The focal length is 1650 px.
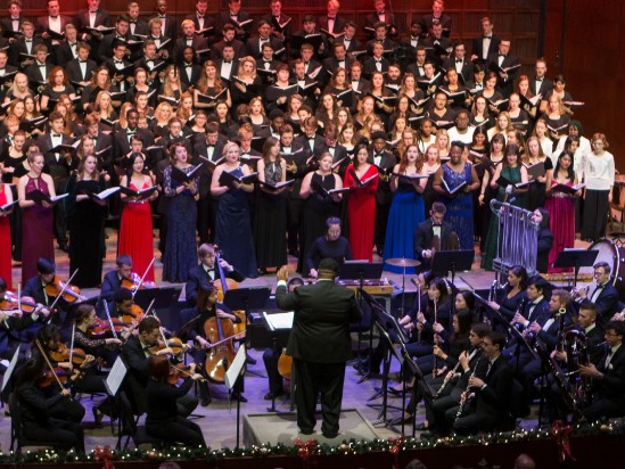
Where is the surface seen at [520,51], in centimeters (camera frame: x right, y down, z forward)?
(266, -235, 2152)

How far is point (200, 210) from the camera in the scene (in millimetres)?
15292

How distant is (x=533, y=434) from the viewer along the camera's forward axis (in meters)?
10.1

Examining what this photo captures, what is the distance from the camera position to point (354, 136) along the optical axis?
16368mm

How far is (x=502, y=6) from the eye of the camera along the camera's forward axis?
70.0 ft

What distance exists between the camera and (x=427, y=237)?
14.3 metres

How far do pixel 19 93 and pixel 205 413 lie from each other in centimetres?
571

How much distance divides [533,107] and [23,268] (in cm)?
633

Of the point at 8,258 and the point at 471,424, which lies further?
the point at 8,258

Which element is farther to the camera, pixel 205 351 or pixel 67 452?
pixel 205 351

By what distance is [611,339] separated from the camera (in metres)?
11.3

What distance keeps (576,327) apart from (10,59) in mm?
8314

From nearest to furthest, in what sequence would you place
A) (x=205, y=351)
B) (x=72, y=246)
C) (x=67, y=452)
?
(x=67, y=452)
(x=205, y=351)
(x=72, y=246)

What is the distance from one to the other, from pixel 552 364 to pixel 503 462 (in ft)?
3.97

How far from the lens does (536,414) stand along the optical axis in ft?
39.9

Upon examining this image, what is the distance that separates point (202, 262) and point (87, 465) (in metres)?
3.38

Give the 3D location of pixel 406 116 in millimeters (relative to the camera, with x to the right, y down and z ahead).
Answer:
(961, -1206, 17019)

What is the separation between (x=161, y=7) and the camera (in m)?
18.8

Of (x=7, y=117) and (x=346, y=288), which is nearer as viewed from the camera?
(x=346, y=288)

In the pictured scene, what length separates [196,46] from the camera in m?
18.2

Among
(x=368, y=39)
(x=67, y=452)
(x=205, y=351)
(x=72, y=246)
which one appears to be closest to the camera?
(x=67, y=452)

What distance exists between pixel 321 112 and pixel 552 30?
5.77 metres

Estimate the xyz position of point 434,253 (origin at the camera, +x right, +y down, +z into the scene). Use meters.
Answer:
(0.91, 0.14, 12.50)
